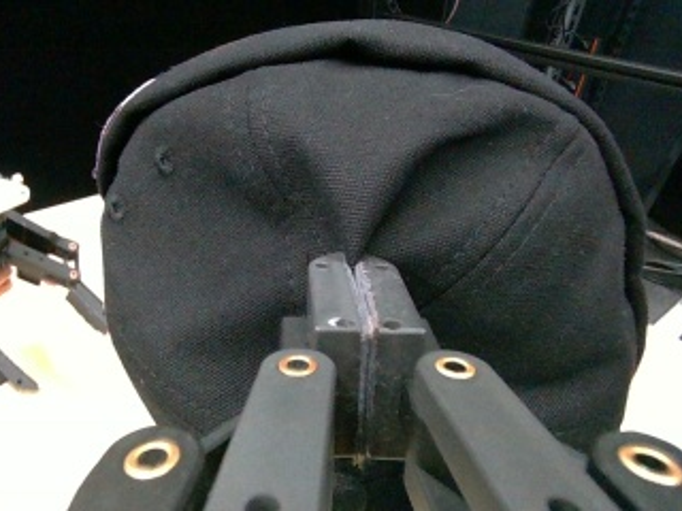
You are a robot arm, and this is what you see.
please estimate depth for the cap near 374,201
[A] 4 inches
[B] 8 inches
A
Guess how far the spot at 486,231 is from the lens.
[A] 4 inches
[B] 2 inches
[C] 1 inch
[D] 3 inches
A
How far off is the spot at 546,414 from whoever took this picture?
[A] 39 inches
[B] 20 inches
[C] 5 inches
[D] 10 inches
C
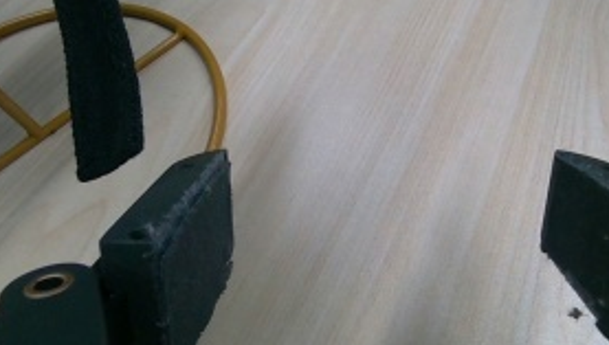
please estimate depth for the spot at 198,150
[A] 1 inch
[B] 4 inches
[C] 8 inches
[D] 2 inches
C
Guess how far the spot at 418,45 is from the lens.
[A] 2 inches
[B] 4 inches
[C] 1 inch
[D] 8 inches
D
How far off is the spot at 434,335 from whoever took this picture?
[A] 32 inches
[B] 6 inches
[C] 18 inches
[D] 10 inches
B
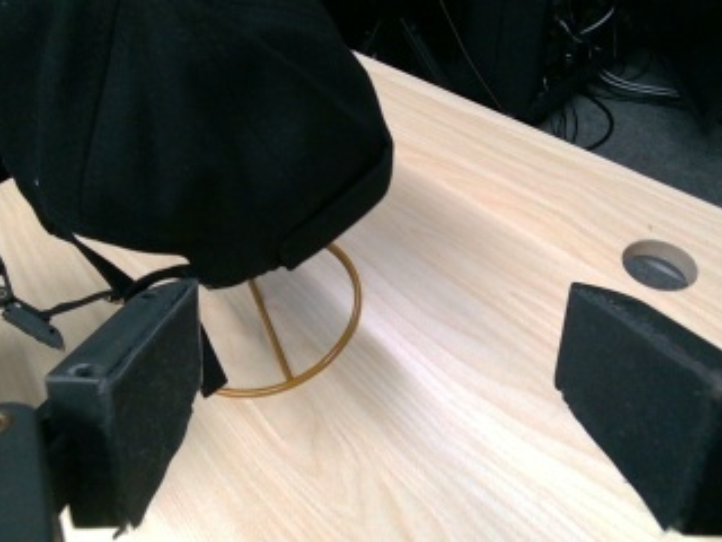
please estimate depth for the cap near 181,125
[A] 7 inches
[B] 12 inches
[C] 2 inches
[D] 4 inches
A
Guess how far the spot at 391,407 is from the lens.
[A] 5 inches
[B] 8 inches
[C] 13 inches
C
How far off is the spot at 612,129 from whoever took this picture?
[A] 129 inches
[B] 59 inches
B
